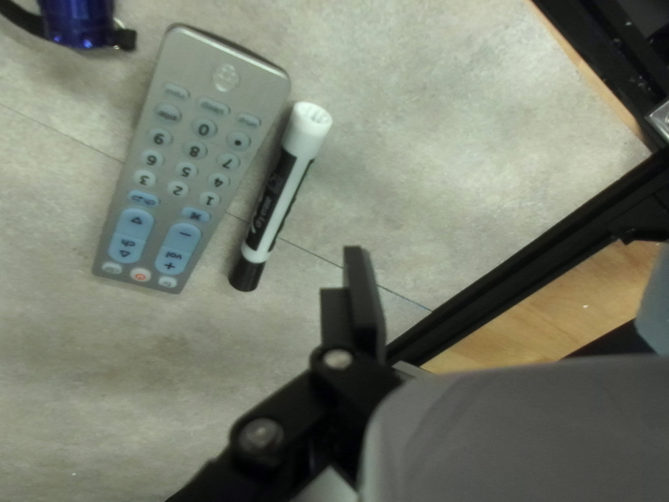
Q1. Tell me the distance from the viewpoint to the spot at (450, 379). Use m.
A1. ~0.081 m

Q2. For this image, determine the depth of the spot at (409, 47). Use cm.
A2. ~21.4 cm

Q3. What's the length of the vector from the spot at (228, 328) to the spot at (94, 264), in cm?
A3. ~10.9 cm

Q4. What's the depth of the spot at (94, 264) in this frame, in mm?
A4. ~262 mm

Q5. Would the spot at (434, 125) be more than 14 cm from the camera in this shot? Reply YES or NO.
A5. YES

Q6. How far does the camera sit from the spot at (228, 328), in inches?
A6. ~13.6 in

